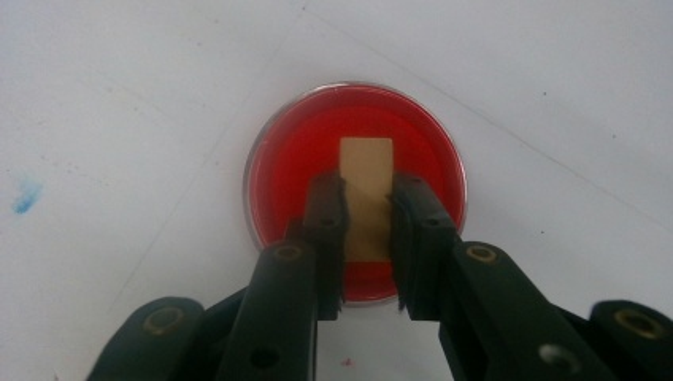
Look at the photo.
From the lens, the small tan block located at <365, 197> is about 95 millimeters away.
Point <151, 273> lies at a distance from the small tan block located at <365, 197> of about 87 millimeters.
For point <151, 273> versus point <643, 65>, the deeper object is point <643, 65>.
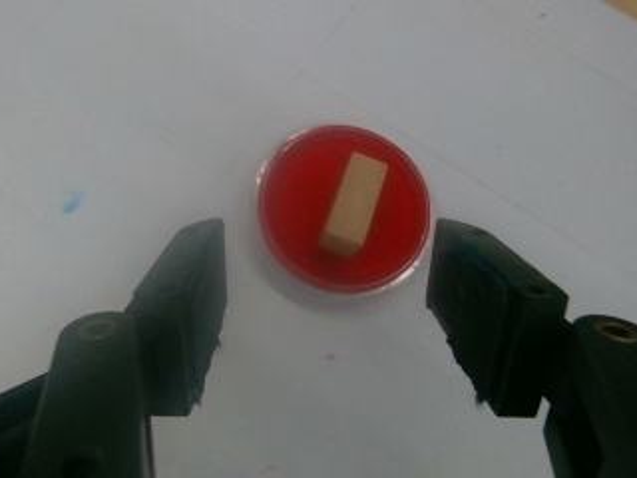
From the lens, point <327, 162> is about 194 millimeters away.
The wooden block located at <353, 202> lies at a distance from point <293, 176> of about 37 millimeters.
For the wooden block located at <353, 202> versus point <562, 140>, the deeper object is point <562, 140>.
